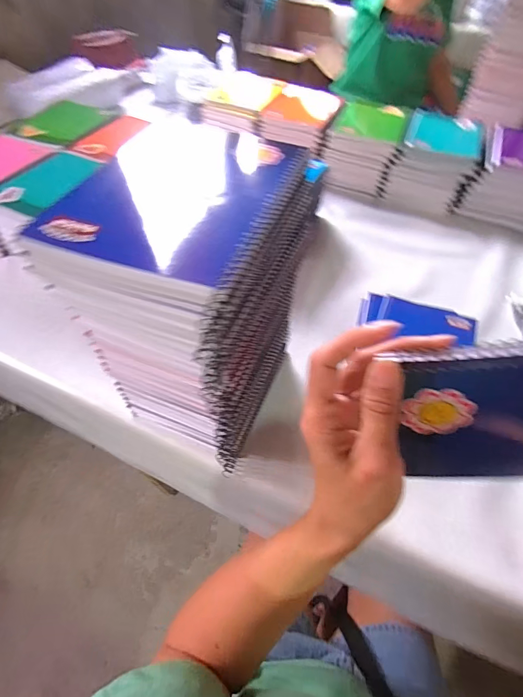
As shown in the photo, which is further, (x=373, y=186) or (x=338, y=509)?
(x=373, y=186)

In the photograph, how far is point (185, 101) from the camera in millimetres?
1037

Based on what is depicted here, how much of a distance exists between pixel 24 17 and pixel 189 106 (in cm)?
76.4

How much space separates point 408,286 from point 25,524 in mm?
1297

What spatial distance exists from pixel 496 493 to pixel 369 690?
0.278 metres

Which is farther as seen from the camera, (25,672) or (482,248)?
(25,672)

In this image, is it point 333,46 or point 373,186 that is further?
point 333,46

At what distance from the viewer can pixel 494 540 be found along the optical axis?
0.415 metres

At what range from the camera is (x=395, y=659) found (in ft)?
1.576

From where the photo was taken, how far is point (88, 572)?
1.069m

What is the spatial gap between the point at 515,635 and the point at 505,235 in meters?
0.698

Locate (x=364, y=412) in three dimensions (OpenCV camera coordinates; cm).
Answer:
(5.8, 3.6, 20.5)

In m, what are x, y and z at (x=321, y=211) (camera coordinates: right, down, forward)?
(0.132, -0.301, 0.808)

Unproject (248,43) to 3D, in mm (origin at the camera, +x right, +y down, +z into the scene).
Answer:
(-53, -1255, 1510)

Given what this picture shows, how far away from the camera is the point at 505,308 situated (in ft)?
2.063

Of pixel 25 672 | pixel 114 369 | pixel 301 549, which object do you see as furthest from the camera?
pixel 25 672

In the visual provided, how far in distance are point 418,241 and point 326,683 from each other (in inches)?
29.53

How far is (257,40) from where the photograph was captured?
1.496 m

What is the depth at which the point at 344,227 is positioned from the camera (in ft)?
2.598

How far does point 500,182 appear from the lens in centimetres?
73.9

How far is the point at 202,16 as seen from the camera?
183.0 centimetres

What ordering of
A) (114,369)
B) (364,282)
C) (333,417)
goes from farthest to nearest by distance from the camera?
1. (364,282)
2. (114,369)
3. (333,417)

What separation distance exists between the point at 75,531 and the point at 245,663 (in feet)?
3.513
